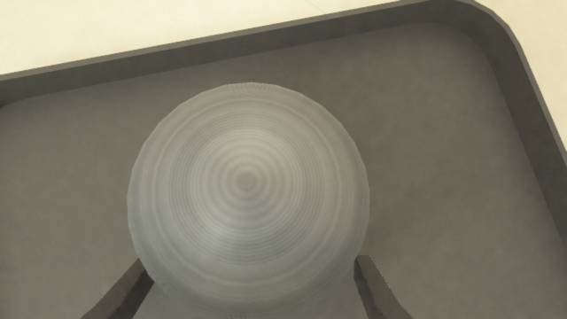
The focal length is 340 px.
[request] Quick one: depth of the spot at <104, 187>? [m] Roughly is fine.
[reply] 0.13m
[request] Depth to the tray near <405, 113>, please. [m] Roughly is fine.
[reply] 0.14m
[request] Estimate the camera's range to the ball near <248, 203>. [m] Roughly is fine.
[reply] 0.07m
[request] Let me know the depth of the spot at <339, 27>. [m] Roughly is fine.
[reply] 0.14m
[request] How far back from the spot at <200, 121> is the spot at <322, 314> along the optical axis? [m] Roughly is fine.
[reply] 0.05m
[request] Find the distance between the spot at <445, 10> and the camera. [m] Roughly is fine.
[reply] 0.15m
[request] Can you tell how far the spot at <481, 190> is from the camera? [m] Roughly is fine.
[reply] 0.14m
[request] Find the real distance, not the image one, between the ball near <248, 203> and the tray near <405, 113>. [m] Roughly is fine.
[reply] 0.10m
